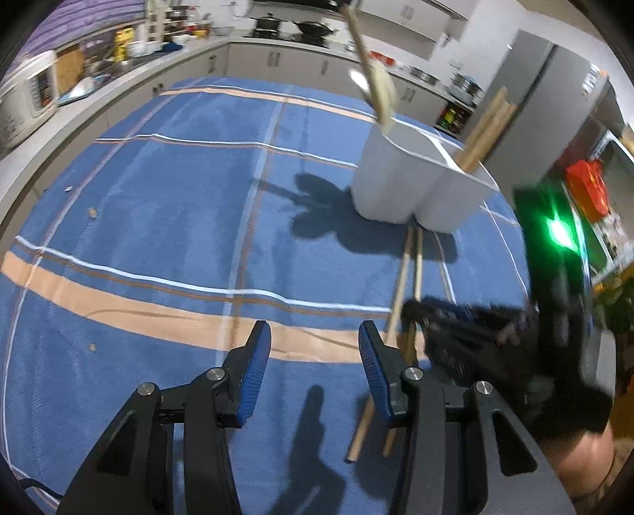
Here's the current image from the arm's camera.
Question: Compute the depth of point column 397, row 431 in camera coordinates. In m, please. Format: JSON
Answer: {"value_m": 0.14}

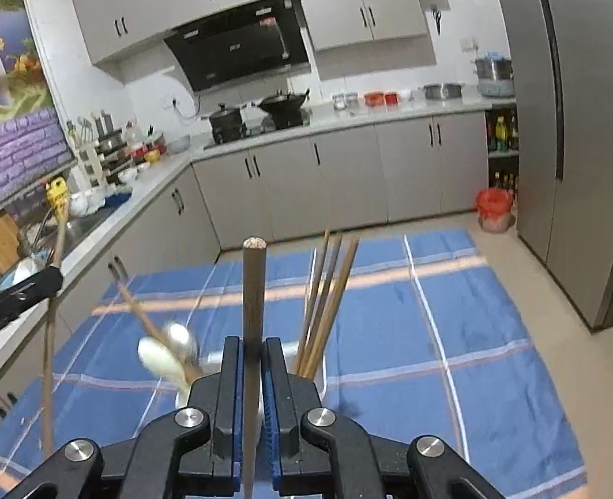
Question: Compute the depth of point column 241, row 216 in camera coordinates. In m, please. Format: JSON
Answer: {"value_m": 2.37}

